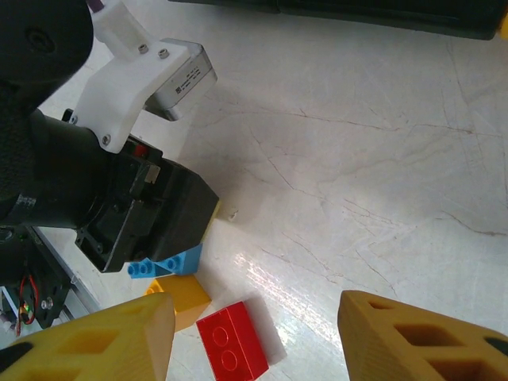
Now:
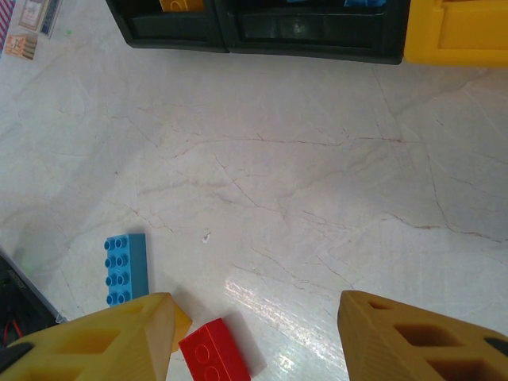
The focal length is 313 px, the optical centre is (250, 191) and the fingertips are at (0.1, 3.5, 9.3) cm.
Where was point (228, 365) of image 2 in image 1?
[247, 351]
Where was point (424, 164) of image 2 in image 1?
[497, 162]
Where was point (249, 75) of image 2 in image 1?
[297, 41]
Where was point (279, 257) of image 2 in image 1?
[312, 246]
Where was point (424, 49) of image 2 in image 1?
out of view
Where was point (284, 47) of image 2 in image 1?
[344, 9]
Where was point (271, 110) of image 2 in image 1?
[319, 84]
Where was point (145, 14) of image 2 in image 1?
out of view
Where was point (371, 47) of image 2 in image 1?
[457, 15]
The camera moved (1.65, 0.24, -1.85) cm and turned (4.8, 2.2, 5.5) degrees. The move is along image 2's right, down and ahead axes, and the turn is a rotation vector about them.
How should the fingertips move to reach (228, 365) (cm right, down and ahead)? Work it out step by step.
In image 1: (247, 351)
Lens distortion: small
Corrected for the turn = (247, 351) rotated by (-4.8, -2.2, -5.5) degrees = (252, 386)
Disparity in x = 252 - 228 = 24 px
Pixels from centre = 252 - 250 = 2 px
Depth = (focal length * move right - pixels from centre * move ahead) / disparity = (313 * 1.65 - 2 * (-1.85)) / 24 = (516.45 - (-3.7)) / 24 = 520.15 / 24 = 21.7 cm
Right of the camera = (x - centre x) * depth / focal length = (228 - 250) * 21.7 / 313 = -1.5 cm
Down from the camera = (y - centre y) * depth / focal length = (365 - 191) * 21.7 / 313 = 12.1 cm
From the fingertips = (right, down, depth) - fingertips = (-1.5, 12.1, 21.7) - (0.1, 3.5, 9.3) = (-1.6, 8.6, 12.4) cm
Between the fingers? no
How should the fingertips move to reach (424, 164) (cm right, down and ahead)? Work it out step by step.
In image 1: (497, 162)
Lens distortion: small
Corrected for the turn = (497, 162) rotated by (-4.8, -2.2, -5.5) degrees = (474, 167)
Disparity in x = 474 - 424 = 50 px
Pixels from centre = 474 - 250 = 224 px
Depth = (focal length * move right - pixels from centre * move ahead) / disparity = (313 * 1.65 - 224 * (-1.85)) / 50 = (516.45 - (-414.4)) / 50 = 930.85 / 50 = 18.6 cm
Right of the camera = (x - centre x) * depth / focal length = (424 - 250) * 18.6 / 313 = 10.3 cm
Down from the camera = (y - centre y) * depth / focal length = (164 - 191) * 18.6 / 313 = -1.6 cm
From the fingertips = (right, down, depth) - fingertips = (10.3, -1.6, 18.6) - (0.1, 3.5, 9.3) = (10.2, -5.1, 9.3) cm
Between the fingers? no
